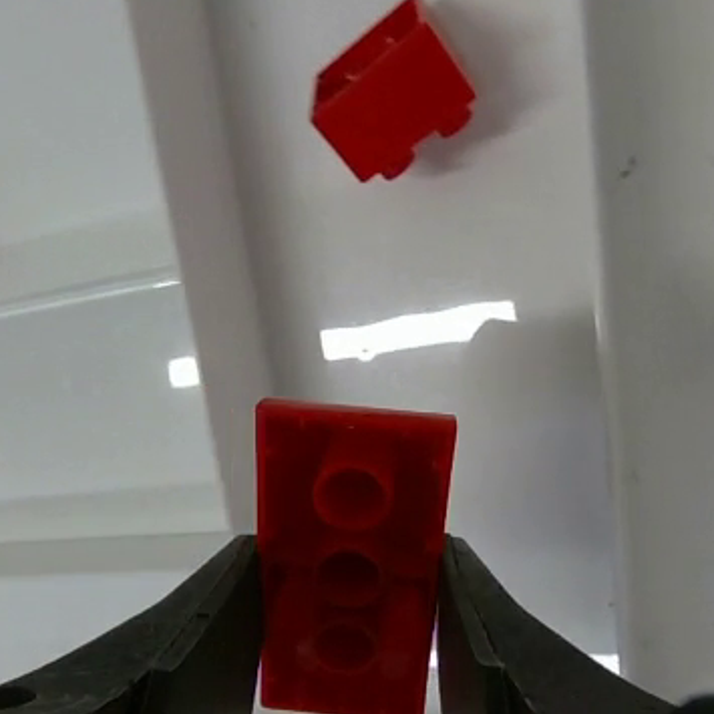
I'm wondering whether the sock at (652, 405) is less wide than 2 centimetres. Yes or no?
Not in frame
